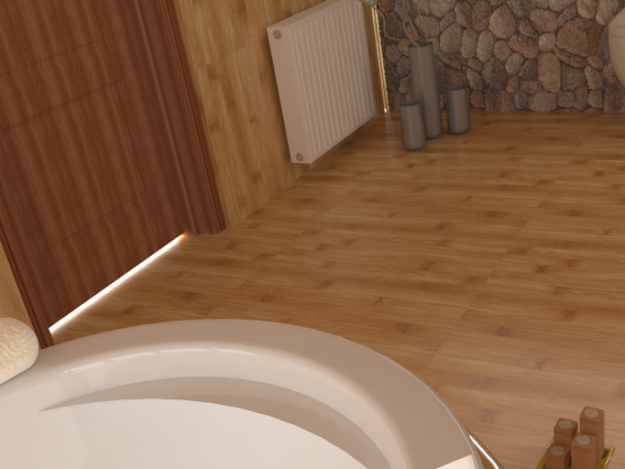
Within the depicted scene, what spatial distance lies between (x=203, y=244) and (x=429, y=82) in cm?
137

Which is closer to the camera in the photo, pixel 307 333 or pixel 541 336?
pixel 307 333

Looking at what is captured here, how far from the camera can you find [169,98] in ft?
10.3

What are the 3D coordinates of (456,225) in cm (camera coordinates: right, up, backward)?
(54, 3, -304)

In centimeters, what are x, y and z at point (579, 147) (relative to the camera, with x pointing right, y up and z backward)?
(117, 38, -355)

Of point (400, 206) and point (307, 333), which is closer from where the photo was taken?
point (307, 333)

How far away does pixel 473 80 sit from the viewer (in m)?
4.16

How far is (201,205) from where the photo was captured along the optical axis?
10.8 feet

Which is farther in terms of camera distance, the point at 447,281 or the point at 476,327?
the point at 447,281

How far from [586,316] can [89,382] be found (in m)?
1.59

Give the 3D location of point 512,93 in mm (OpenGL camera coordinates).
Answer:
(1006, 705, -4081)

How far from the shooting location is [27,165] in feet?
8.79

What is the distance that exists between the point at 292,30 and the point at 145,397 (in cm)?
249

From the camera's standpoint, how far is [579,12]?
12.3 ft

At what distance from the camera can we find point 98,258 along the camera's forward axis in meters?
2.96

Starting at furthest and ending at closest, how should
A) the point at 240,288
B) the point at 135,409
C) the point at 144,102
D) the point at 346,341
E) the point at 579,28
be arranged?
1. the point at 579,28
2. the point at 144,102
3. the point at 240,288
4. the point at 135,409
5. the point at 346,341

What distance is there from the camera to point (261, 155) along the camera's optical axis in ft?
11.5

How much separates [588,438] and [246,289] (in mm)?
1417

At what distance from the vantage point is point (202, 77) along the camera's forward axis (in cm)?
315

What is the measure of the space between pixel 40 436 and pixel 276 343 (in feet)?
1.27

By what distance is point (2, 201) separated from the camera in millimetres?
2595

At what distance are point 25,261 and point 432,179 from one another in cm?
169

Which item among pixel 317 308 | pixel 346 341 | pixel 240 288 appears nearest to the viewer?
pixel 346 341
